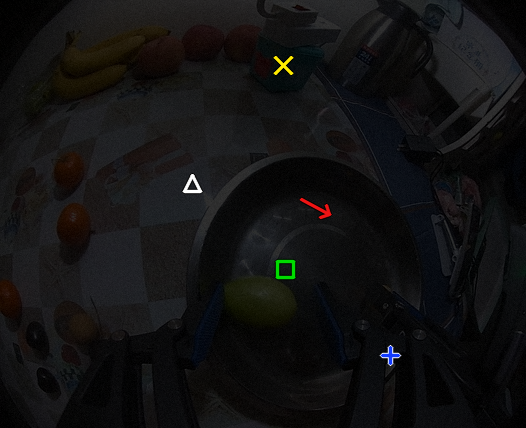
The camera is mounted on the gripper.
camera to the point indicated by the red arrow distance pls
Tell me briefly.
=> 20.0 cm from the camera.
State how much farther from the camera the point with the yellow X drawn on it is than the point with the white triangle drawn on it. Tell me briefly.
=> Around 3.1 cm deeper.
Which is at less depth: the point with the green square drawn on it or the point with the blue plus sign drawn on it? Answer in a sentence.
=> That would be the point with the blue plus sign drawn on it.
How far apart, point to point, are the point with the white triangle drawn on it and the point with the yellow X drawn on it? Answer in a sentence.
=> It comes to 19.8 cm.
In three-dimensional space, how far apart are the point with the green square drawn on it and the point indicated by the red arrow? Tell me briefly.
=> 7.6 cm
